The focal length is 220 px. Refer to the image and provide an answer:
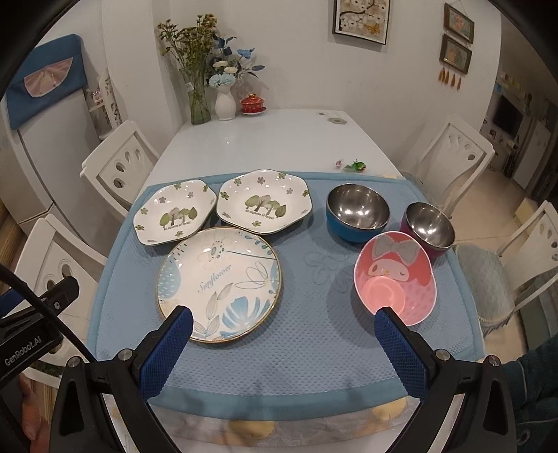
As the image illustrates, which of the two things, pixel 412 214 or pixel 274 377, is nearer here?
pixel 274 377

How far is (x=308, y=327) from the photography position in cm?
29.8

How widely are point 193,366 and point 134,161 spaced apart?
698 millimetres

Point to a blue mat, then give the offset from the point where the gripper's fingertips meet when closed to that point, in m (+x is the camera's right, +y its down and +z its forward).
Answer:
(314, 348), offset (0.046, 0.109, 0.149)

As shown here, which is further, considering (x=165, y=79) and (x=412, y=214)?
(x=165, y=79)

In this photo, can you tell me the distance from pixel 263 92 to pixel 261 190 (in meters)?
0.688

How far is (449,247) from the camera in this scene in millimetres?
306

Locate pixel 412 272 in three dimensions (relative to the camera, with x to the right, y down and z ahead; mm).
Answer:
(219, 43, 307)

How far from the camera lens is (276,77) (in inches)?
29.80

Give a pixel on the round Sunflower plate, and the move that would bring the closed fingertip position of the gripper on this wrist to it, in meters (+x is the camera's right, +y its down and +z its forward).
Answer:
(218, 282), offset (-0.101, 0.022, 0.201)

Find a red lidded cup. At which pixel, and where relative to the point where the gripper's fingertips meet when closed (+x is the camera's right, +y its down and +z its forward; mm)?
(253,103), offset (-120, -651, 638)

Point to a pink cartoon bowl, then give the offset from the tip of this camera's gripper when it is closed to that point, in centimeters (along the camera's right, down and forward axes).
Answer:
[396,277], offset (19.8, 1.7, 20.2)

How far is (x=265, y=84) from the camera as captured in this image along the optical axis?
782mm

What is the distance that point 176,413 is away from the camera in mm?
209

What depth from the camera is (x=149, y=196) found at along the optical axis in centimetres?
47.0

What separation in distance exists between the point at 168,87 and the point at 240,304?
88.2 cm

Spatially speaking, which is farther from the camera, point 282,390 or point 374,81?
point 374,81

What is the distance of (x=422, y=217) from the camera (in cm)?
37.5

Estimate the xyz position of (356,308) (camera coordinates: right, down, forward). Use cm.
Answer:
(11.8, 9.8, 31.3)

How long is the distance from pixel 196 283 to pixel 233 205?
18.3cm

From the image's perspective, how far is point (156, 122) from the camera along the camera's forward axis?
2.218 feet

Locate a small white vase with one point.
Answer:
(225, 105)
